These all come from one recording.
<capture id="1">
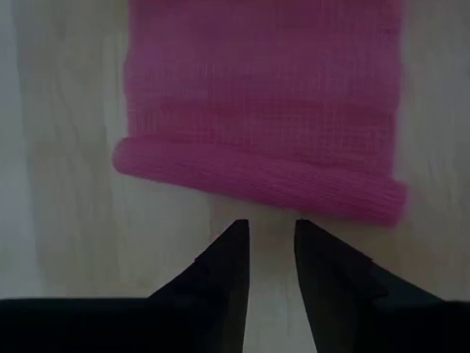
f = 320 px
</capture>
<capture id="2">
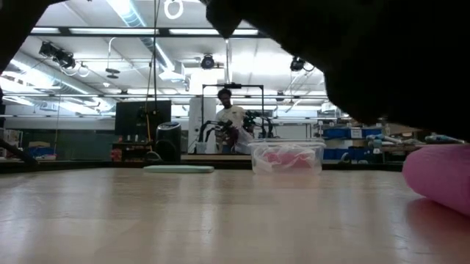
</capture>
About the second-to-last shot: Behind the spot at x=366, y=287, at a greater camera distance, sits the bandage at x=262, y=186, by 1.9in.
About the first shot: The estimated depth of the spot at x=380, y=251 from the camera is 4.1in.
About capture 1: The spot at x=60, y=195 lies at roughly 5.4in from the camera.
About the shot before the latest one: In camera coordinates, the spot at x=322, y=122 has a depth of 4.1in.
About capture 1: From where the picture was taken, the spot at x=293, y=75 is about 4.1in away.
